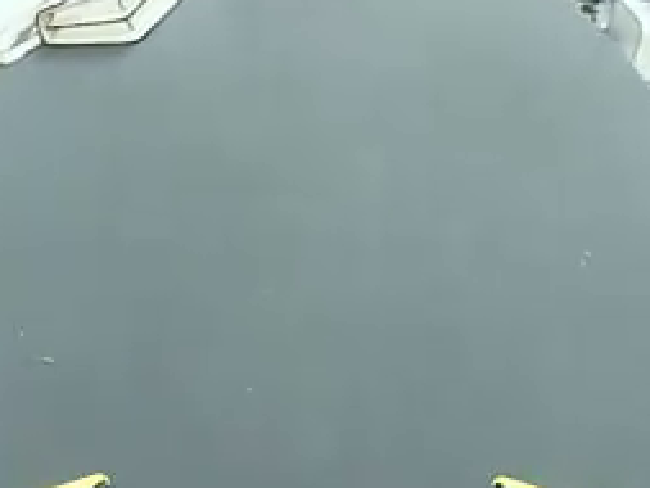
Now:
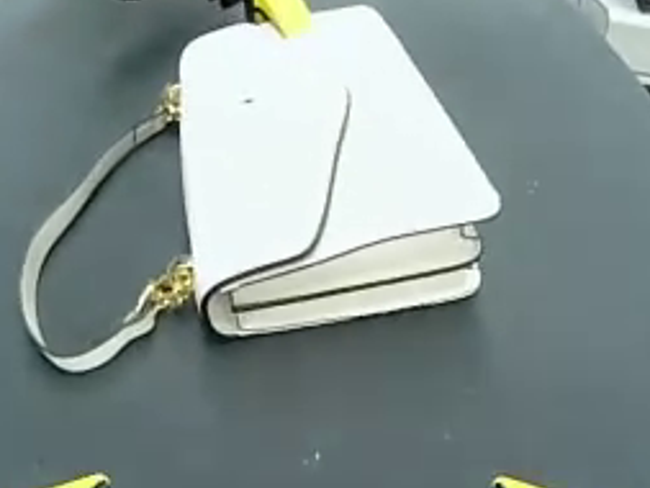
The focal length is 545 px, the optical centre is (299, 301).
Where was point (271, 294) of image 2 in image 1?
moved
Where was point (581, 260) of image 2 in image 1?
[626, 328]
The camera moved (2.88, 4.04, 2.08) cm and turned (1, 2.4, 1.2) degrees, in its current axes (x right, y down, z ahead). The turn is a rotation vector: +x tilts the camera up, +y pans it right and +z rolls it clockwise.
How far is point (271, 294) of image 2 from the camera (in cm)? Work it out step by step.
In image 1: it moved, so can't triangulate
Depth by eye ≈ 24.6 cm
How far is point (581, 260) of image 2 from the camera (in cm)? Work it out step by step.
In image 1: (626, 328)
Lens distortion: too large to triangulate
Depth by eye ≈ 27.6 cm
